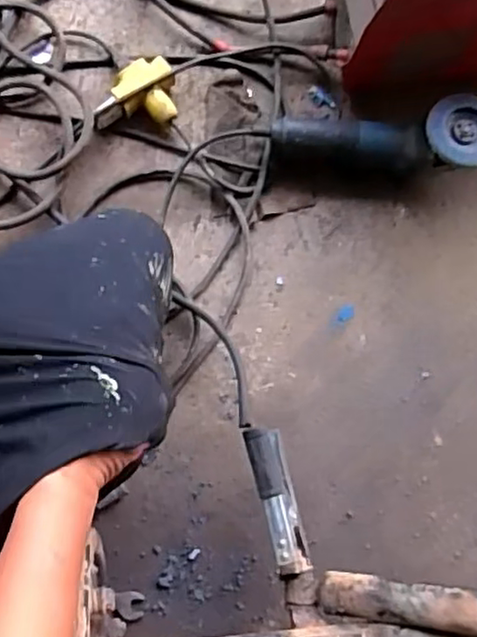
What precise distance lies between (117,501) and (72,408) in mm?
332

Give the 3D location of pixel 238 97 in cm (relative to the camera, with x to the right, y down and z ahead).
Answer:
(-0.3, -30.0, 88.3)

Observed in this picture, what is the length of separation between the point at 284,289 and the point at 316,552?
32.9 centimetres

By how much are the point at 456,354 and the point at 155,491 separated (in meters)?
0.422

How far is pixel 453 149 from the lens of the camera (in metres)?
0.802

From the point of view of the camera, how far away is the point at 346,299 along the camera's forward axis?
33.73 inches

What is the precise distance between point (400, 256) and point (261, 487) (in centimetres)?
36.1

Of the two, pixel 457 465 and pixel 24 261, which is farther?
pixel 457 465

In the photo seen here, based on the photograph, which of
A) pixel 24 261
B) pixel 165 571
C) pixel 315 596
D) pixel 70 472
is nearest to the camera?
pixel 70 472

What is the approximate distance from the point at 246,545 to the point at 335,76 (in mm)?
625

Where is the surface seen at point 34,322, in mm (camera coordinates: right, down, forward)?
(-174, 4, 537)

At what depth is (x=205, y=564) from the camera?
78.9 centimetres

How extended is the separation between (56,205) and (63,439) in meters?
0.419

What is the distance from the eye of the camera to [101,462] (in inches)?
19.54

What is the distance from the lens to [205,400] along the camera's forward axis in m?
0.823

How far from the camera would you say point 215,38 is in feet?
2.899

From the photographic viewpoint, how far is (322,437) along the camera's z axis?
32.65 inches

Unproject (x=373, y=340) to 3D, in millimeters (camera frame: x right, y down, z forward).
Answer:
(170, 29, 851)

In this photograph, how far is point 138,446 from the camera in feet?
1.749

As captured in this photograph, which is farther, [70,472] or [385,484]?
[385,484]

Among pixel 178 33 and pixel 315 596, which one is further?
pixel 178 33

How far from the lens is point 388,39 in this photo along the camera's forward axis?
78.2 cm

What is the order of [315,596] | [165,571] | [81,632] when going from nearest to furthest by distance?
[81,632]
[315,596]
[165,571]
